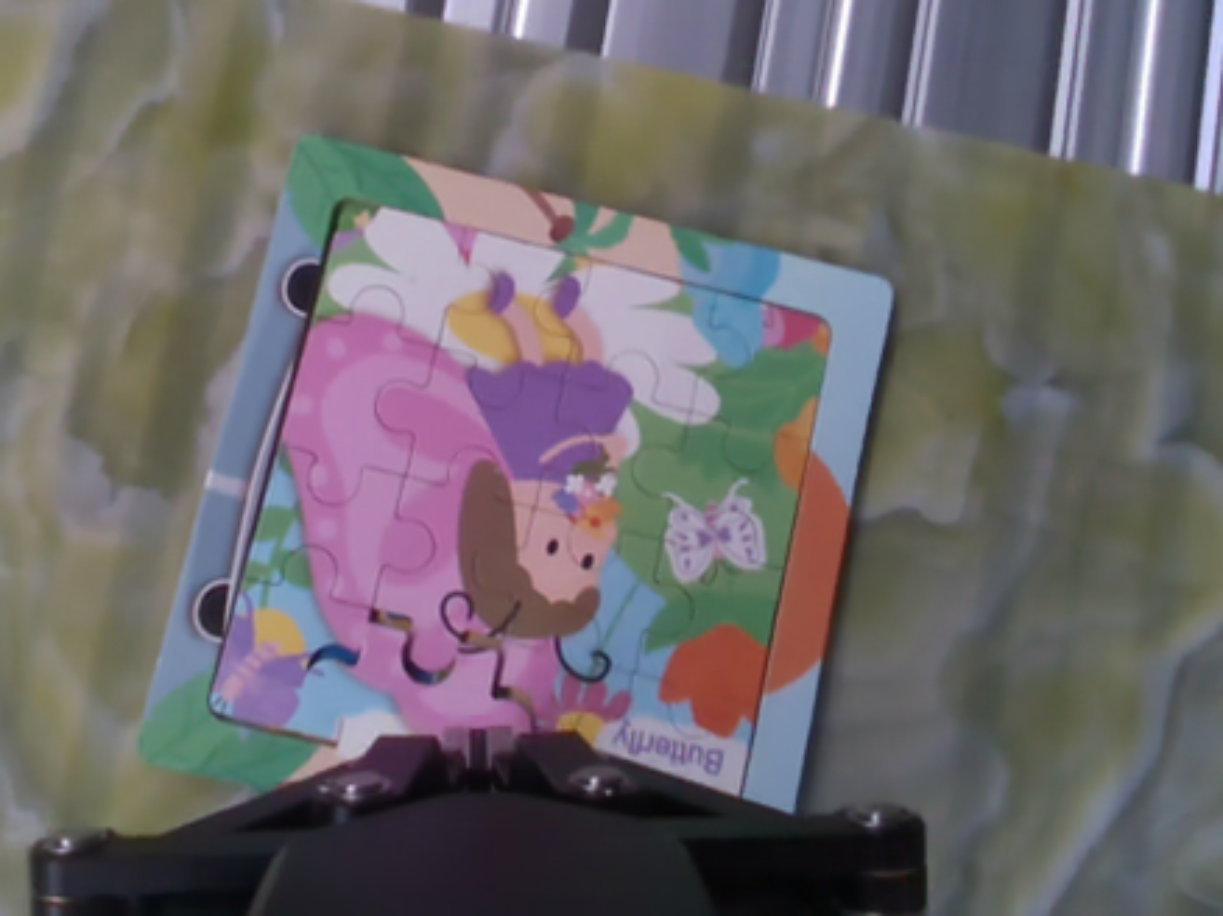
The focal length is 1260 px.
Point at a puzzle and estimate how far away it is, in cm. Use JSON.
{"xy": [523, 548], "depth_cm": 29.2}
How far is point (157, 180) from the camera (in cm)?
29.9
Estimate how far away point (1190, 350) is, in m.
0.318
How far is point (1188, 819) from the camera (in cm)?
30.4
